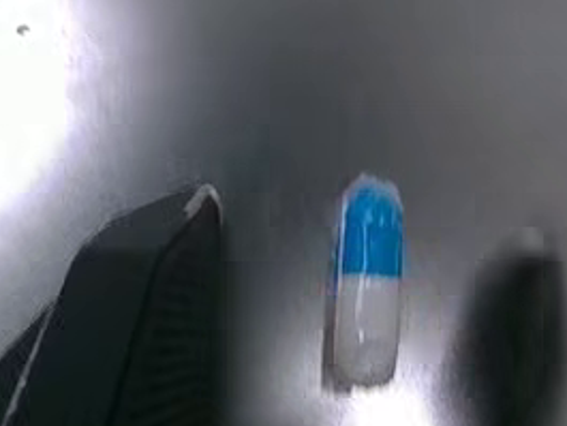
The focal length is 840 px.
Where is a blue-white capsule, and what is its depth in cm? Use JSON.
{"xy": [369, 249], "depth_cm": 11.0}
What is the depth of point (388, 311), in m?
0.110
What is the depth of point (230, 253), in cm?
11.0
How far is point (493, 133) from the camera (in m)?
0.120
